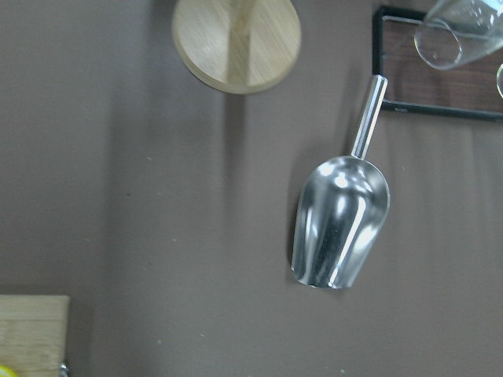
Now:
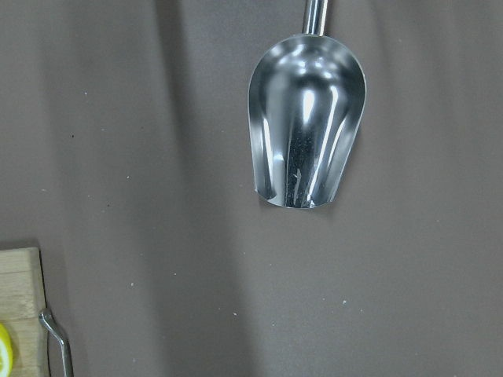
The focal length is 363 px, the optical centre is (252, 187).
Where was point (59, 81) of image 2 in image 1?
[124, 141]
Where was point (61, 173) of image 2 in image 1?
[109, 226]
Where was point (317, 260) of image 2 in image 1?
[325, 335]
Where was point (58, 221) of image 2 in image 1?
[96, 273]
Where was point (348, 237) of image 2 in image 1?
[350, 318]
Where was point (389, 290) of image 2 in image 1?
[376, 366]
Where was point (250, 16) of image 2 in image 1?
[298, 125]
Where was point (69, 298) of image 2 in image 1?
[92, 351]
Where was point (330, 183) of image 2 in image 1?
[348, 272]
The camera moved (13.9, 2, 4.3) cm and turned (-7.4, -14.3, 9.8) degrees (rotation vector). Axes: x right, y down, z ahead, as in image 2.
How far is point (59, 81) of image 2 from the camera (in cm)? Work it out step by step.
In image 1: (124, 141)
Lens distortion: small
With the camera's turn undone = (124, 141) rotated by (7.4, 14.3, -9.8) degrees = (208, 111)
Disparity in x = 208 - 59 = 149 px
Pixels from centre = 208 - 252 = -44 px
Depth = (focal length * move right - pixels from centre * move ahead) / disparity = (363 * 13.9 - (-44) * 4.3) / 149 = (5045.7 - (-189.2)) / 149 = 5234.9 / 149 = 35.1 cm
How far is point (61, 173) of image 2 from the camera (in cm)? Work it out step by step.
In image 1: (109, 226)
Lens distortion: small
With the camera's turn undone = (109, 226) rotated by (7.4, 14.3, -9.8) degrees = (211, 193)
Disparity in x = 211 - 61 = 150 px
Pixels from centre = 211 - 252 = -41 px
Depth = (focal length * move right - pixels from centre * move ahead) / disparity = (363 * 13.9 - (-41) * 4.3) / 150 = (5045.7 - (-176.3)) / 150 = 5222 / 150 = 34.8 cm
